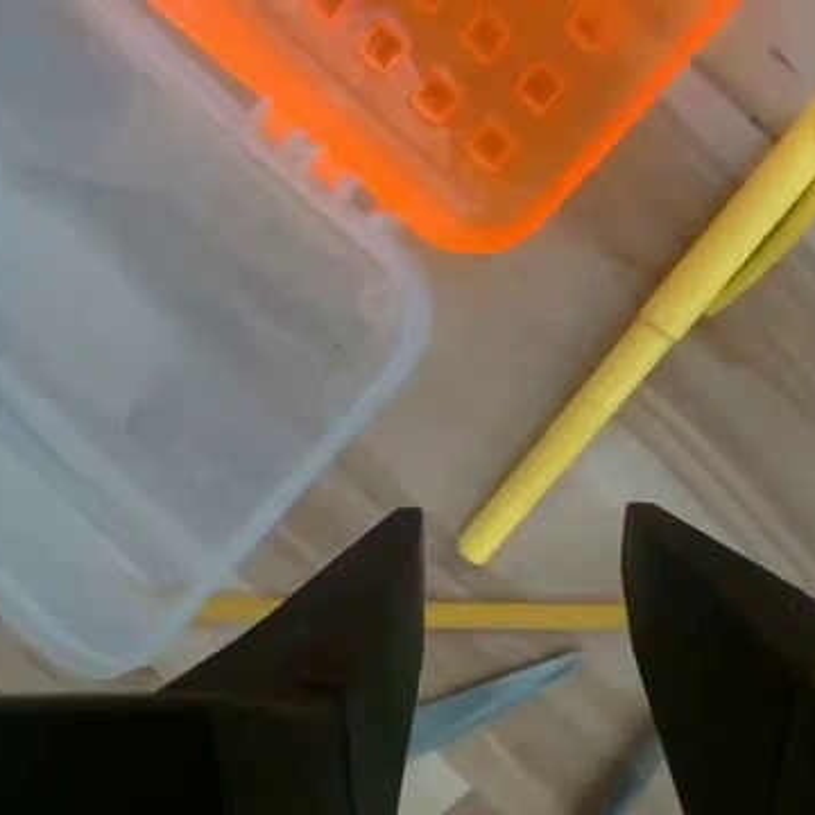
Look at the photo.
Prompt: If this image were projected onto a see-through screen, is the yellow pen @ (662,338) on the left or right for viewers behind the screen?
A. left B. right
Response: A. left

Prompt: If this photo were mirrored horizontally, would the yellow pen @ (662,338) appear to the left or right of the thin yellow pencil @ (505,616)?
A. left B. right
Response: A. left

